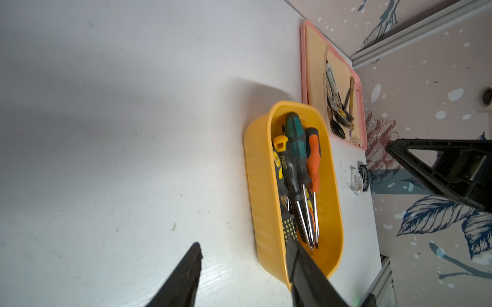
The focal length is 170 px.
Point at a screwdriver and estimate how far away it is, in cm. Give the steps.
Pixel: (313, 148)
Opposite edges: (312, 127), (318, 243)
Size in the image = sqrt((318 - 312)^2 + (243 - 127)^2) = 116 px
True size: about 18.0 cm
Depth = focal length * true size / size in the image = 170 * 18.0 / 116 = 26.4 cm
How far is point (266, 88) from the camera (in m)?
0.318
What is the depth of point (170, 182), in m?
0.192
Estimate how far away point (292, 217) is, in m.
0.254
